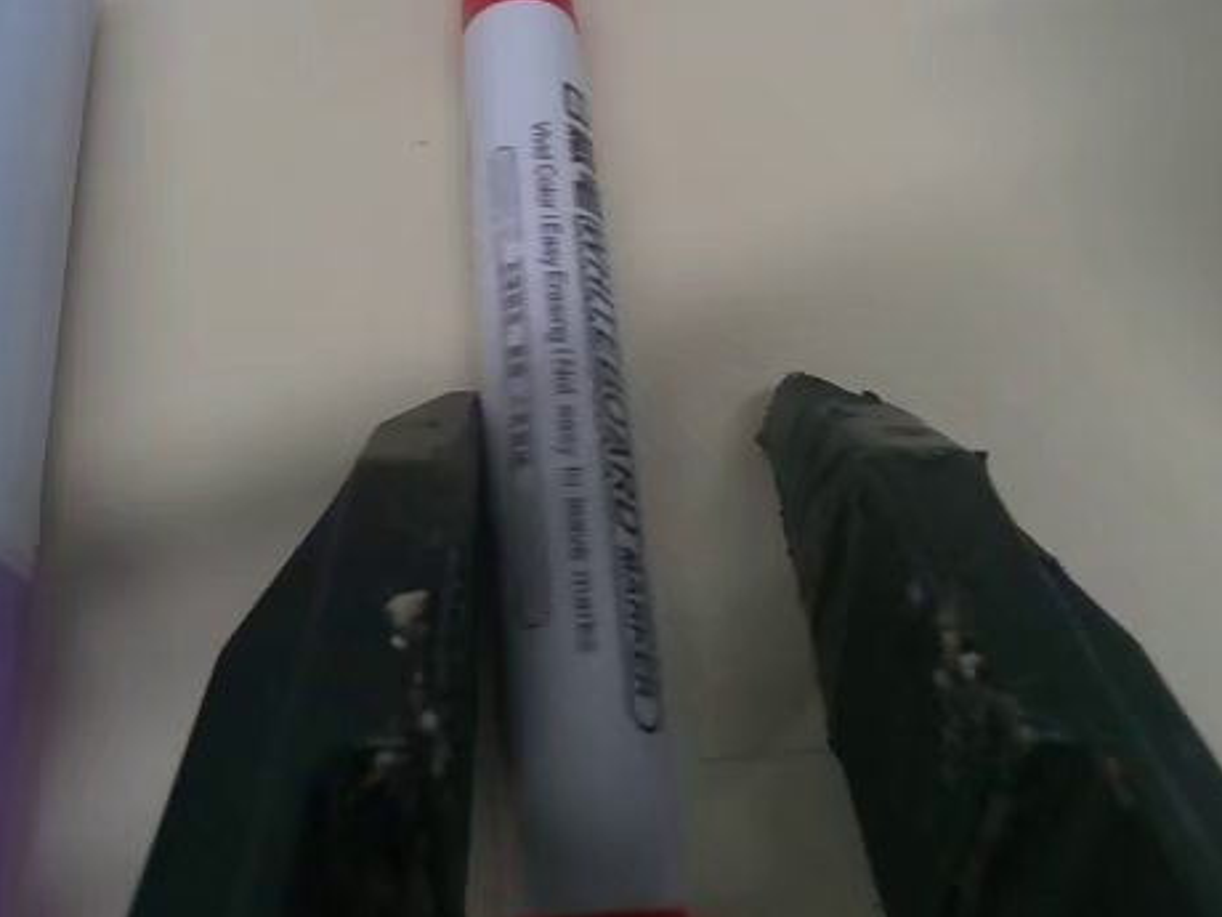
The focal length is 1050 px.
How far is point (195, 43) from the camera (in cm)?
13.8
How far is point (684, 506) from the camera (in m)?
0.102
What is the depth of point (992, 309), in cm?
11.0
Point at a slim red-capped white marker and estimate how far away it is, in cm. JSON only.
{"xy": [593, 777], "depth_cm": 8.0}
